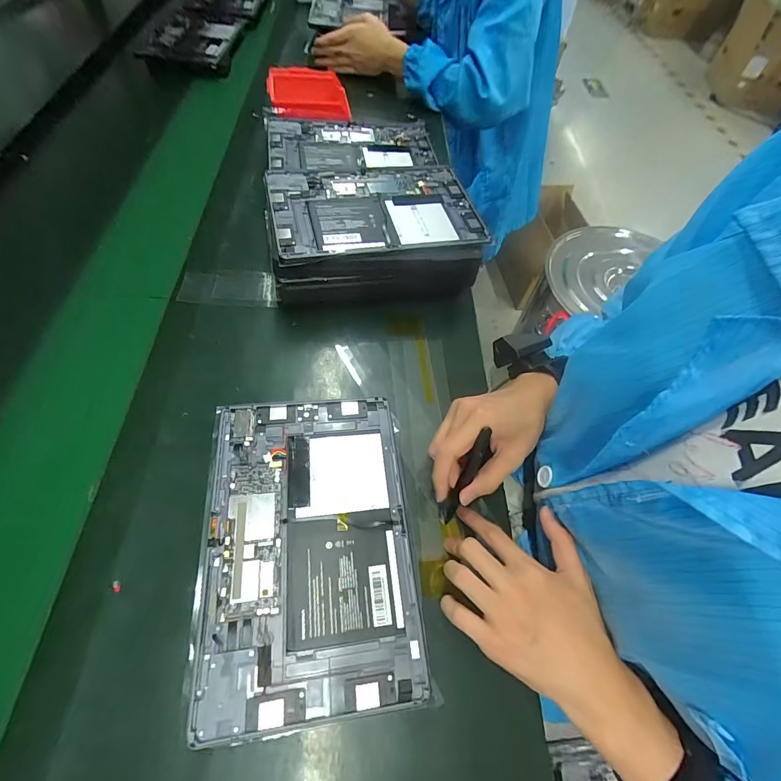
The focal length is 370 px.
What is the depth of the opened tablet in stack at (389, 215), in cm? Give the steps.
Edges: (269, 225), (478, 213)
True size ≈ 25.9 cm
Apparent size = √((478 - 269)² + (225 - 213)²) = 209 px
Depth = focal length · true size / apparent size = 370 · 25.9 / 209 = 45.9 cm
